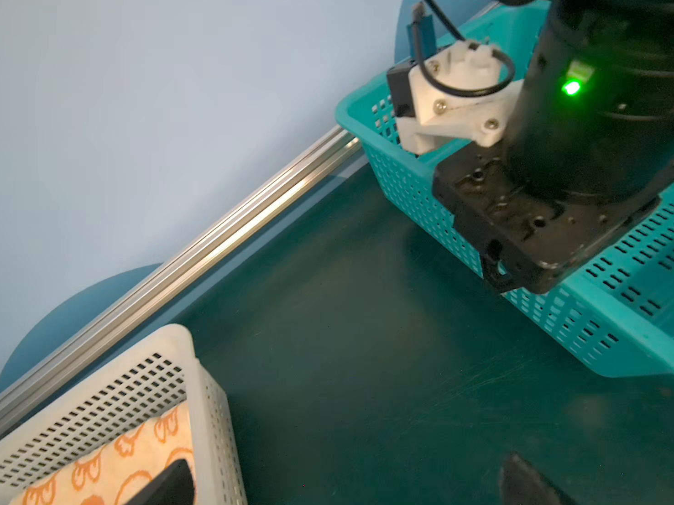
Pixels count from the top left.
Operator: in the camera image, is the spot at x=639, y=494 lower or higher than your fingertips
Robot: lower
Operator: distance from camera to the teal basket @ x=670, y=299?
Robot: 9.7 in
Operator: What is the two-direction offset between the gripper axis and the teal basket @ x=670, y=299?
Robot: 10.4 in right, then 1.5 in down
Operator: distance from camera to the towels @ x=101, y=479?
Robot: 12.3 in
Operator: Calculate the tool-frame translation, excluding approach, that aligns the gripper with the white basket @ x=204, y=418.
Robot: 4.4 in left, then 4.7 in down
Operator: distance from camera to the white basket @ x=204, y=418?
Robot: 9.8 in
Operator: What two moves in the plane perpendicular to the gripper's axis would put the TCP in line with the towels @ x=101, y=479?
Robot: 9.8 in left, then 8.9 in down
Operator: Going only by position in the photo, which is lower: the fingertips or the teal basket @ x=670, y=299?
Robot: the fingertips
